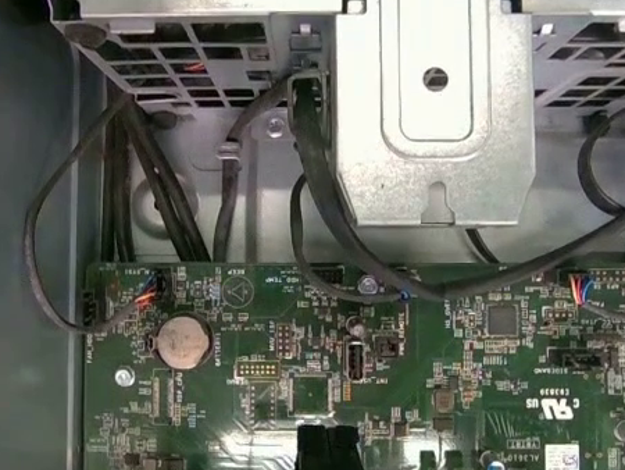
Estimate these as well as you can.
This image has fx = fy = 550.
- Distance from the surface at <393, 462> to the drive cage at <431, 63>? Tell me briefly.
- Around 14.9 cm.
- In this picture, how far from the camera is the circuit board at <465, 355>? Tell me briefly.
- 21.3 cm or so.
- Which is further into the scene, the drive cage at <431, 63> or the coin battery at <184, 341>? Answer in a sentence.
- The coin battery is farther.
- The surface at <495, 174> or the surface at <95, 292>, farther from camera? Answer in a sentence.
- It would be the surface at <95, 292>.
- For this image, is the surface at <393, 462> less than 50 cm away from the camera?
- yep
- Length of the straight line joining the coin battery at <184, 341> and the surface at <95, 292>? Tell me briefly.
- 3.9 cm
